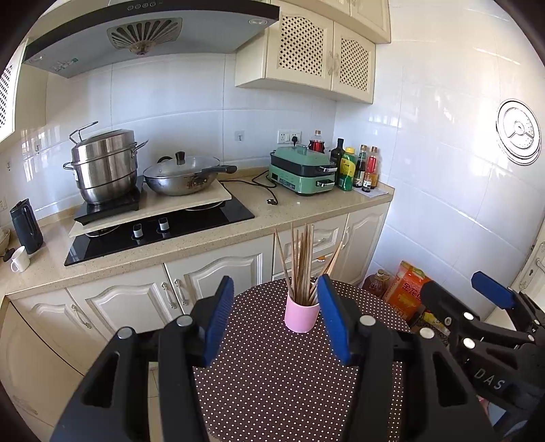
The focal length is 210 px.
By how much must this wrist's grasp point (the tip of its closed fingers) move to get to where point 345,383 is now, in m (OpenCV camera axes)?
(0.153, 0.301, 0.209)

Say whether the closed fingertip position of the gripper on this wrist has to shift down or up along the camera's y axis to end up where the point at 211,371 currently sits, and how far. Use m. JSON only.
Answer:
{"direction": "down", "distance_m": 0.276}

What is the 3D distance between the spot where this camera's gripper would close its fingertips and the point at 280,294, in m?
0.470

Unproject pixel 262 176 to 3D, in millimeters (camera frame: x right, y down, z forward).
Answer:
(-70, -292, 1185)

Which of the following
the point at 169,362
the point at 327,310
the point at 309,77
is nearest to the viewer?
the point at 169,362

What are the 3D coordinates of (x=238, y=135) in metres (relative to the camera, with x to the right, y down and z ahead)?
(-0.197, -0.510, 1.073)

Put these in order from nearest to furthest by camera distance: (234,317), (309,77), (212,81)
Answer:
(234,317)
(309,77)
(212,81)

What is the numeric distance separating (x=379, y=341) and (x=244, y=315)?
1.603 feet

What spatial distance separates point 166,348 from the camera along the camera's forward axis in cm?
6.1

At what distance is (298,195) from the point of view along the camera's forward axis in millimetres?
980

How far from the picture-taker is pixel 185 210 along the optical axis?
78.1cm

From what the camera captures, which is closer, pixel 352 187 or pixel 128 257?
pixel 128 257

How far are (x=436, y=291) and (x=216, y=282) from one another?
2.382 feet

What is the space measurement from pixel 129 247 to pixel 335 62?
1215 mm

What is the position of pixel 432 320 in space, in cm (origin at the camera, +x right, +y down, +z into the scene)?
(89.5, 52.7, 84.3)

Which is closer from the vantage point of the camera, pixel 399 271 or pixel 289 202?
pixel 289 202

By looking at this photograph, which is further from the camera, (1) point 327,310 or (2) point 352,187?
(2) point 352,187

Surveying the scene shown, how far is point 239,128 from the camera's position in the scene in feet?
3.456

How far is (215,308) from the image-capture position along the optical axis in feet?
0.299

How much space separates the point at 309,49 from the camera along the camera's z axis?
2.276ft

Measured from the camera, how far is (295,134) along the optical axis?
1242mm

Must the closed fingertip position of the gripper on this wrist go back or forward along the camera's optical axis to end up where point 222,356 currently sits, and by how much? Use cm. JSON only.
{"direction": "forward", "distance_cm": 26.4}

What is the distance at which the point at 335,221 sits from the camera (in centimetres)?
91.6

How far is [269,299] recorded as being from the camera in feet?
1.833

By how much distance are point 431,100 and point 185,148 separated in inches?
52.01

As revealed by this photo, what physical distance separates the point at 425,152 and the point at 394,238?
560 mm

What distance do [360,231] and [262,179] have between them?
62.2 cm
